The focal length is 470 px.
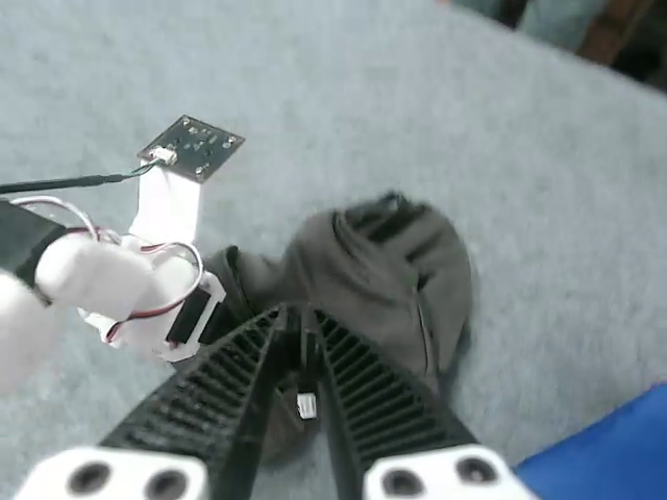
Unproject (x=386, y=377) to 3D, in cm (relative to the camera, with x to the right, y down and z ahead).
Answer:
(1.2, 2.8, 9.7)

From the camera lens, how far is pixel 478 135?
378 millimetres

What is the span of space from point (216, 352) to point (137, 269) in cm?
15.9

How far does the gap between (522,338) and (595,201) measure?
0.118 meters

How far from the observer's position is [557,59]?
1.289 ft

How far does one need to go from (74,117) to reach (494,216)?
0.366m

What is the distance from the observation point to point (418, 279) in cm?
34.5

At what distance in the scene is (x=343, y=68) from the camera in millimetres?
410

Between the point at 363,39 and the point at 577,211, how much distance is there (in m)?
0.229

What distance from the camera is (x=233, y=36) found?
432mm

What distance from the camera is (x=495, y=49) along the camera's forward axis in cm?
40.1

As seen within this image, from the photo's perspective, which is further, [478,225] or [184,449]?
[478,225]

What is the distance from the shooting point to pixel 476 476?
0.077 meters

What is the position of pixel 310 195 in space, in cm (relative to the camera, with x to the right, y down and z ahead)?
(-1.4, -3.8, 37.5)

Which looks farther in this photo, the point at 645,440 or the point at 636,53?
the point at 636,53

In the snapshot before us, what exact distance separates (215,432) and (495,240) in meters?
0.304

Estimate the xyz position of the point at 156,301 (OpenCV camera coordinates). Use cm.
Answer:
(-9.7, 3.3, 27.1)

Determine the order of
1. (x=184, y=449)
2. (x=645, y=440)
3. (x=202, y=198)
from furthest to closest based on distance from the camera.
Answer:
(x=202, y=198) → (x=645, y=440) → (x=184, y=449)

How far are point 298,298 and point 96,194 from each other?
0.194 m

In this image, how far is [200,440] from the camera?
0.083 m

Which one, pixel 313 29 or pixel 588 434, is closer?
pixel 588 434

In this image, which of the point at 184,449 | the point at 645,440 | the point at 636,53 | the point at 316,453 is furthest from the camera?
the point at 636,53

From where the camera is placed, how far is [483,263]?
13.57 inches
